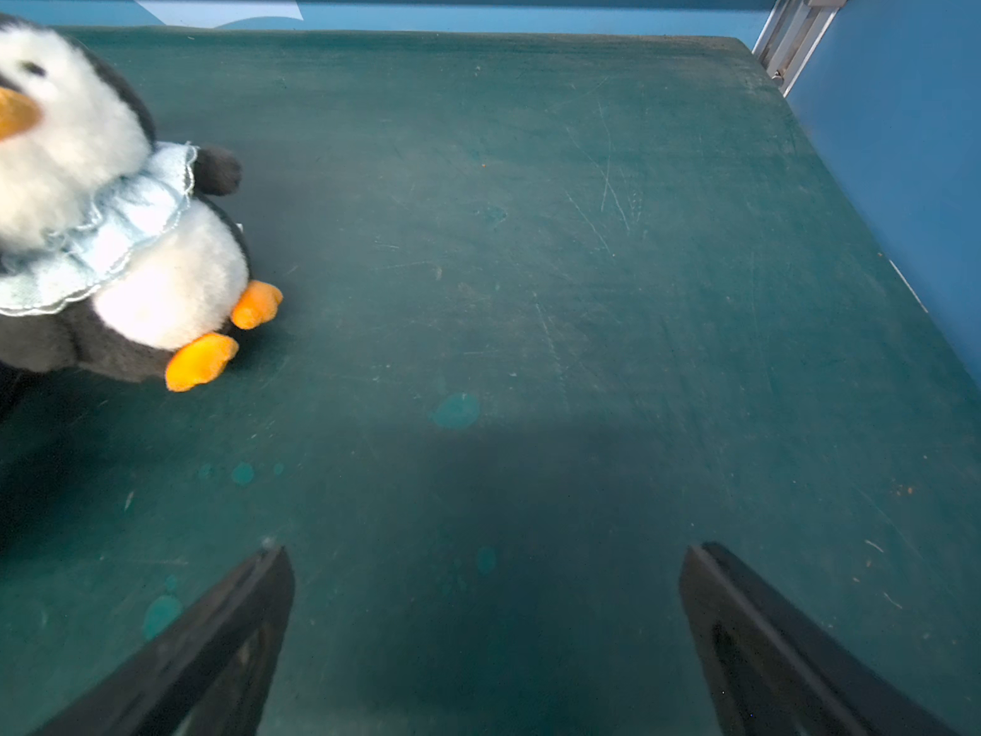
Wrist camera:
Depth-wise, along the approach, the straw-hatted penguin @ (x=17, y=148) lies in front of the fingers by 6.5 centimeters.
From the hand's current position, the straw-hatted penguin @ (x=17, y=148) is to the left.
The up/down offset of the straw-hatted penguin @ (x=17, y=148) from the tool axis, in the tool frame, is 8.0 centimeters up.
